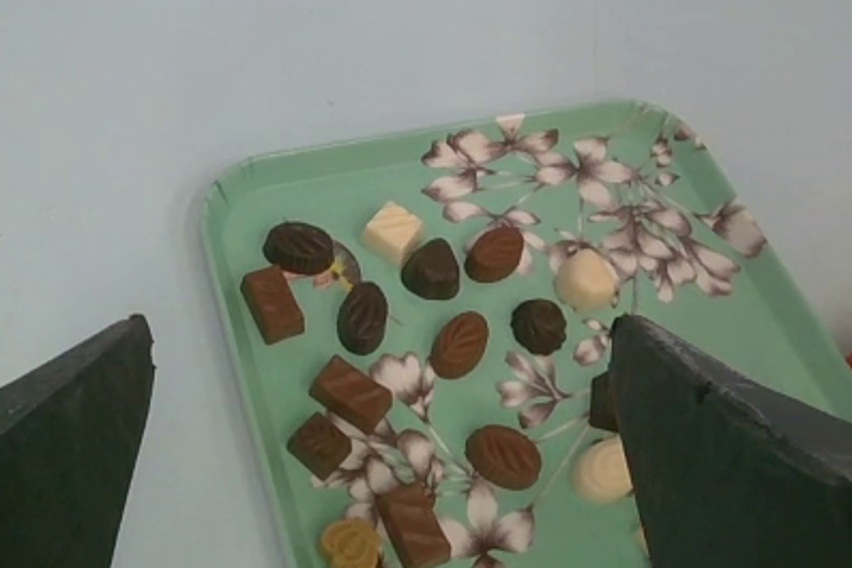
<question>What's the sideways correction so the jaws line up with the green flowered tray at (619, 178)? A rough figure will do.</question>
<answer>Right 6 inches</answer>
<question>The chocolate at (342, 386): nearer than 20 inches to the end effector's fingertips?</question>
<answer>Yes</answer>
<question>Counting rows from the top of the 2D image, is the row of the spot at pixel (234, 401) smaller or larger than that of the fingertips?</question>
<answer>Larger</answer>
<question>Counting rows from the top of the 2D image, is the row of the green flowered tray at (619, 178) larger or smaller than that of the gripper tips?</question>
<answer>Smaller</answer>
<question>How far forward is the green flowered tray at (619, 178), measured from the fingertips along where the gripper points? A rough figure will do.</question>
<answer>10 inches</answer>
